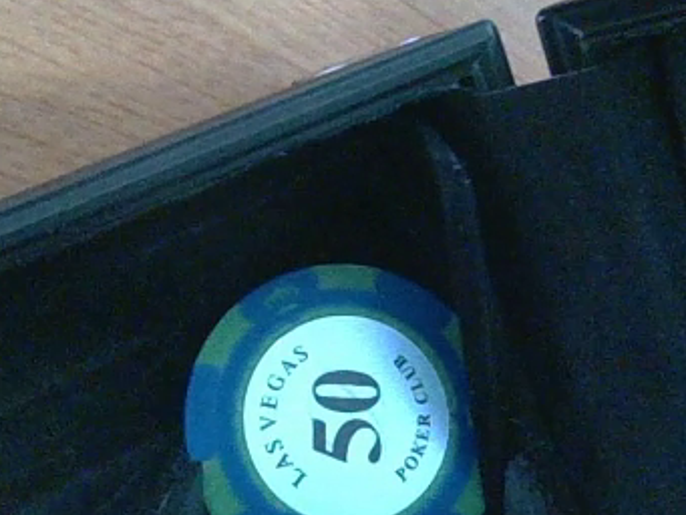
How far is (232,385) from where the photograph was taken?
0.298ft

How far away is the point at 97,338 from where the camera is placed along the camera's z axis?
10.6cm

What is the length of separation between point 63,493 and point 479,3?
0.096 m

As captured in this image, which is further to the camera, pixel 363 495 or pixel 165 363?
pixel 165 363

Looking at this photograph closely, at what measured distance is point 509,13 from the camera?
0.418ft

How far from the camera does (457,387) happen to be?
0.304ft

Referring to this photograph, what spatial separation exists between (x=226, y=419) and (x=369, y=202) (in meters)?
0.041

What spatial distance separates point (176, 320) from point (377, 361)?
3.2 cm

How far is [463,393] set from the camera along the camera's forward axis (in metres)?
0.093

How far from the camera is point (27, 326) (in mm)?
103

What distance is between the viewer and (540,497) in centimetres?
7.6

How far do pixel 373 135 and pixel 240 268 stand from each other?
0.089 ft

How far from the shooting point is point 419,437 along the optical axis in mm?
91

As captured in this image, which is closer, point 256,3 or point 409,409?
point 409,409

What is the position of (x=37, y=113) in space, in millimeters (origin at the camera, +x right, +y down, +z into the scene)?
(-41, -19, 104)

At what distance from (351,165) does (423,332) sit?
0.104 ft

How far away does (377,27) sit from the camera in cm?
12.0

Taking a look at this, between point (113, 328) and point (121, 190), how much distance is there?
0.021 meters

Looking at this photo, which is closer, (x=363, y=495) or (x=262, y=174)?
(x=363, y=495)

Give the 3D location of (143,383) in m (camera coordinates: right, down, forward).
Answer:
(-0.028, 0.017, 0.110)

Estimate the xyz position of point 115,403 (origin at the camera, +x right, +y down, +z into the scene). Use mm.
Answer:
(-31, 20, 109)
